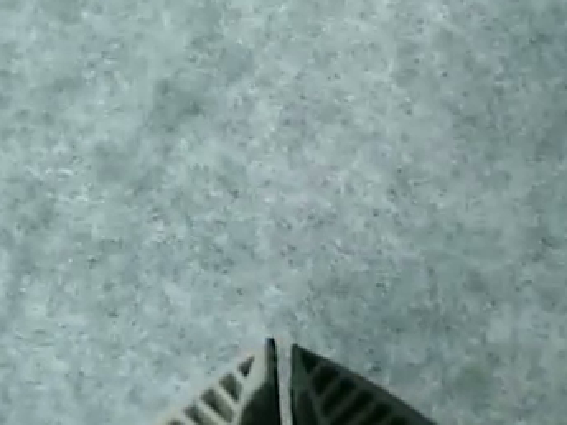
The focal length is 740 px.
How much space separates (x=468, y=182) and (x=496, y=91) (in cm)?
2.3

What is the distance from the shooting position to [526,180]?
174 millimetres

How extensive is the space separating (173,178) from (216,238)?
1.6cm

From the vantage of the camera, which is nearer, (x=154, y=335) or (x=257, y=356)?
(x=257, y=356)

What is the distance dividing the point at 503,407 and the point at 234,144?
8.6 centimetres

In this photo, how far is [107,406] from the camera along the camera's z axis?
0.539ft

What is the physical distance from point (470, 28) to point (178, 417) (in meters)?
0.120

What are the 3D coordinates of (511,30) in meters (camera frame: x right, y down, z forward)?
(0.055, -0.044, 0.179)

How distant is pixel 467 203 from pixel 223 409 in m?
0.088

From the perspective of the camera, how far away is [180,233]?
17.1 cm

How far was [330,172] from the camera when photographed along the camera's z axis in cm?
17.3

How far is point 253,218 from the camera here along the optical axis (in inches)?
6.76

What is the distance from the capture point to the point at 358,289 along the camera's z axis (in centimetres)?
16.9

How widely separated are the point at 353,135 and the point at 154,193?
47 millimetres

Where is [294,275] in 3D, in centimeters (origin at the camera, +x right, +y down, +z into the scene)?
(0.2, 1.4, 16.9)

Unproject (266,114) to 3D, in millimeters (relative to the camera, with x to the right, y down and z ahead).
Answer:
(-4, -22, 175)

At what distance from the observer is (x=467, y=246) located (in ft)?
0.562

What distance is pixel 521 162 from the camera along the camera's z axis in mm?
174

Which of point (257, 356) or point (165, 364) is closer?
point (257, 356)

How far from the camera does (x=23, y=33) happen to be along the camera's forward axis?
0.177 meters
